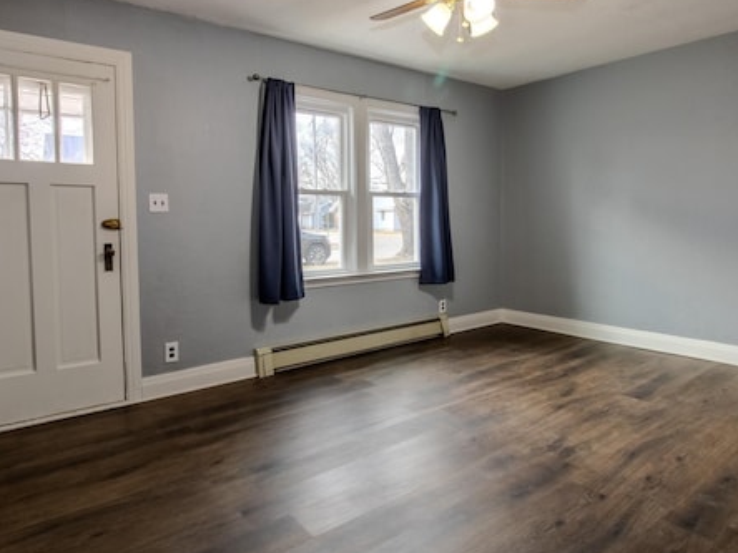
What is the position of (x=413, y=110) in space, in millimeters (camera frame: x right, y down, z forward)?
(405, -1579, 4499)

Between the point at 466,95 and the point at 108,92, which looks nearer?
the point at 108,92

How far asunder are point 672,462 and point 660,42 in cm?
329

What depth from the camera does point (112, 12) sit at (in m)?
2.81

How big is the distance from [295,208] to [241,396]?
1.41 m

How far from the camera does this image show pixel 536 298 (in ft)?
17.1

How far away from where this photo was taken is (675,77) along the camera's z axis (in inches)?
160

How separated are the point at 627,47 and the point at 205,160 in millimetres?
3532

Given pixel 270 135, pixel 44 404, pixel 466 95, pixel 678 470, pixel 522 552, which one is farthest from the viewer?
pixel 466 95

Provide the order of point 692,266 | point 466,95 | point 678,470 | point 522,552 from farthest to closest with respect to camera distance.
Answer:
point 466,95, point 692,266, point 678,470, point 522,552

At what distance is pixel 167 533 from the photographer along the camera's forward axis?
1.80 metres

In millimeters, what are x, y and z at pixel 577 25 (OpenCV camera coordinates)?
(1494, -1816, 3468)

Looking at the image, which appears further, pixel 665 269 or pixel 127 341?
pixel 665 269

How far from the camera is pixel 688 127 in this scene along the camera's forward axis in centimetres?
405

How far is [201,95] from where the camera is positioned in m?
3.20

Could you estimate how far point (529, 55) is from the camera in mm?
4106

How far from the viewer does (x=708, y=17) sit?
343cm

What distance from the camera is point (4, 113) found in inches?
98.4

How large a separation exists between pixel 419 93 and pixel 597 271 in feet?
7.86

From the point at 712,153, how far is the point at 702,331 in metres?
1.44

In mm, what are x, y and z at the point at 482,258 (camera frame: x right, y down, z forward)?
(1217, -212, 5290)

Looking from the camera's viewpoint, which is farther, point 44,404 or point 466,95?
point 466,95

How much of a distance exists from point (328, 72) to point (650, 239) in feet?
10.3
